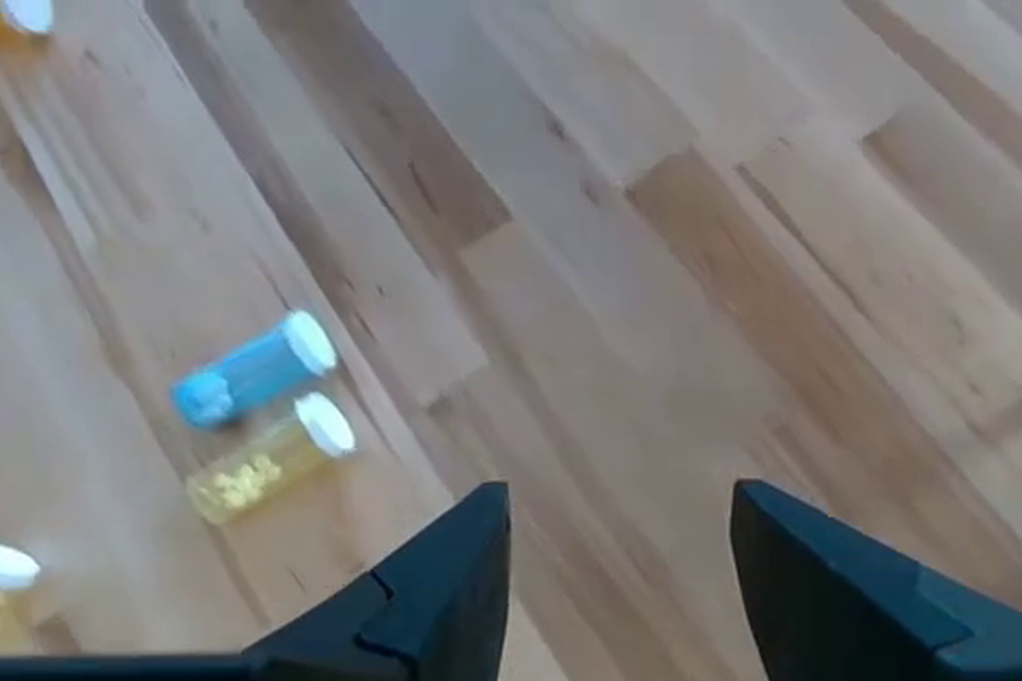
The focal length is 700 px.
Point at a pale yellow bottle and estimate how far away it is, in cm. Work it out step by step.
Pixel: (309, 440)
Opposite edges: (254, 437), (286, 486)
Size in pixels = sqrt((286 - 254)^2 + (486 - 437)^2) = 59 px
Actual size: about 2.6 cm
Depth = focal length * actual size / size in pixels = 700 * 2.6 / 59 = 30.8 cm
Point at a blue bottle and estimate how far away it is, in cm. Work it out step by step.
Pixel: (281, 358)
Opposite edges: (186, 418), (324, 334)
Size in pixels = sqrt((324 - 186)^2 + (418 - 334)^2) = 162 px
Actual size: about 6.6 cm
Depth = focal length * actual size / size in pixels = 700 * 6.6 / 162 = 28.5 cm
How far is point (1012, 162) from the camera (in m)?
0.29
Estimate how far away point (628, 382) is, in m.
0.28
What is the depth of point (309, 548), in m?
0.28
